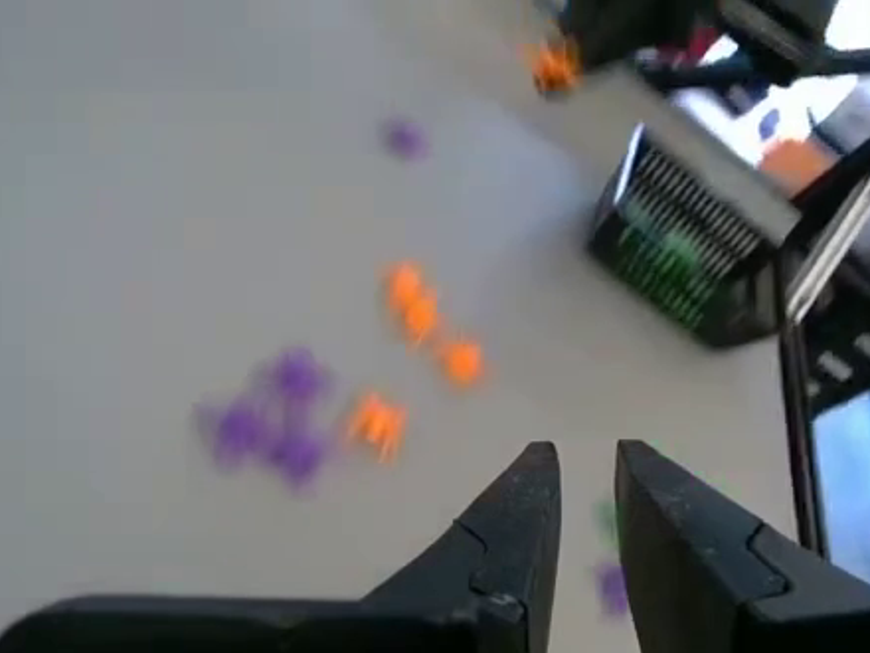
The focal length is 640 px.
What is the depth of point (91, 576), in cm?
20.3
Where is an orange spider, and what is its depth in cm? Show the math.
Location: (378, 418)
Opposite edges: (355, 416), (401, 439)
Apparent span = sqrt((401 - 355)^2 + (439 - 416)^2) = 51 px
Real span ≈ 2.3 cm
Depth = focal length * real span / apparent span = 640 * 2.3 / 51 = 28.9 cm
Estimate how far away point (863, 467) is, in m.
2.24
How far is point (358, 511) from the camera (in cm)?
26.2
